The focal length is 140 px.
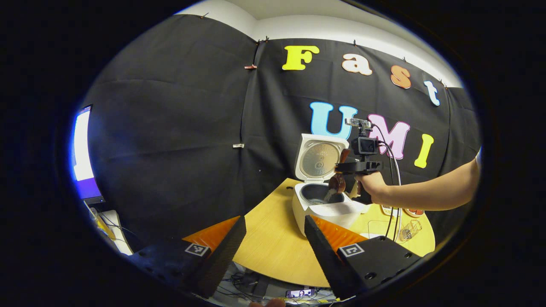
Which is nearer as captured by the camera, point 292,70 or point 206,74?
point 206,74

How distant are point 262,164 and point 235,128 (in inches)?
15.25

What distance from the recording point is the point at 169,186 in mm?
572

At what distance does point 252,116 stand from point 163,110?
67.9cm

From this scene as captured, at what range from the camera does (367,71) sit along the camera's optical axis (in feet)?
2.081

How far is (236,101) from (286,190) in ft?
2.615

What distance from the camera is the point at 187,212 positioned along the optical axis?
2.232 ft

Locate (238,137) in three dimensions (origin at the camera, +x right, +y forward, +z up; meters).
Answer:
(-0.274, 1.015, 0.173)

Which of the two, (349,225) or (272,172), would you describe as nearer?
(349,225)

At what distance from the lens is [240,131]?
102.9 centimetres

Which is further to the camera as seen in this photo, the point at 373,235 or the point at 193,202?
the point at 193,202

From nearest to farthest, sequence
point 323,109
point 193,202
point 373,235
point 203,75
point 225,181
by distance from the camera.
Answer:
point 373,235 < point 203,75 < point 193,202 < point 323,109 < point 225,181

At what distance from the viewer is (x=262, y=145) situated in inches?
41.31

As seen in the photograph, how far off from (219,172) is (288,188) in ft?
1.627

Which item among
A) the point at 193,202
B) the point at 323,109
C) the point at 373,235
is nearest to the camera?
the point at 373,235

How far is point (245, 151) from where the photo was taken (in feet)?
3.524

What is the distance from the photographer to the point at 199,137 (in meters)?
0.717

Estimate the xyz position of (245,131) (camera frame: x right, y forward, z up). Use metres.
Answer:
(-0.218, 1.035, 0.229)

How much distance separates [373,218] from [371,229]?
11.2 cm

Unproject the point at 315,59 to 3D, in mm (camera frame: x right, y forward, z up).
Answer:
(324, 757, 851)

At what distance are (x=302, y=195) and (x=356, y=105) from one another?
76.5 cm

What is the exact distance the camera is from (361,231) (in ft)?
1.343

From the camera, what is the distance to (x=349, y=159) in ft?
2.763
